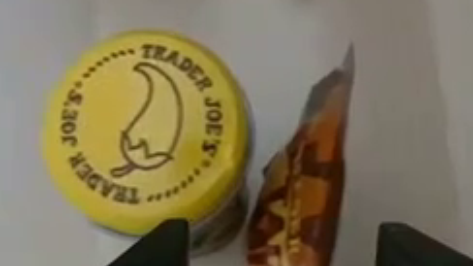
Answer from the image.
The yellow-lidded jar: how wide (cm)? 4.8 centimetres.
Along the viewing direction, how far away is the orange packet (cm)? 14.6 centimetres.
